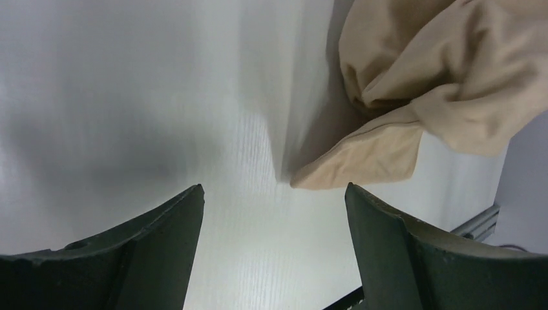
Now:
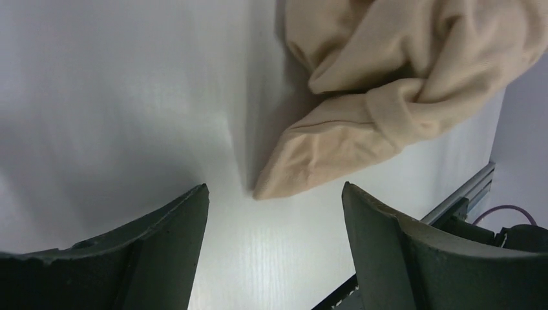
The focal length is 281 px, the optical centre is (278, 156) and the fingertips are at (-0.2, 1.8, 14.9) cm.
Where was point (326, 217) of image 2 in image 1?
[333, 226]
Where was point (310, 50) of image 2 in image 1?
[361, 67]
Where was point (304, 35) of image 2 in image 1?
[357, 56]
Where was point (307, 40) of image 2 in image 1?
[360, 59]
